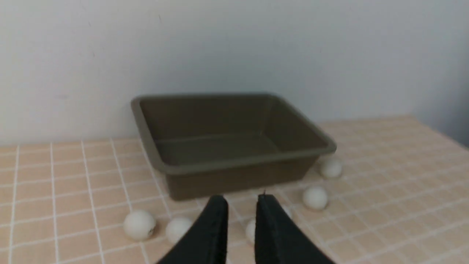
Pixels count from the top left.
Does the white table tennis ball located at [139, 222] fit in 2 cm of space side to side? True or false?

False.

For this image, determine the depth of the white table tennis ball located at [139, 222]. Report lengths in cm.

41.4 cm.

